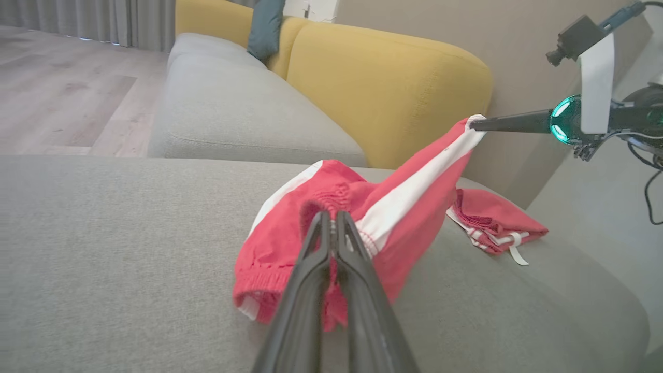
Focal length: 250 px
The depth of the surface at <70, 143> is 94.8 centimeters.
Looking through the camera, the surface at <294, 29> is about 151.2 centimeters away.
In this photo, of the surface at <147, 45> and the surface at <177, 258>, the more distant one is the surface at <147, 45>.
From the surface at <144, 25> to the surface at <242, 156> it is 332.3 centimeters.
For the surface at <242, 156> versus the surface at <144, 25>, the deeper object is the surface at <144, 25>.
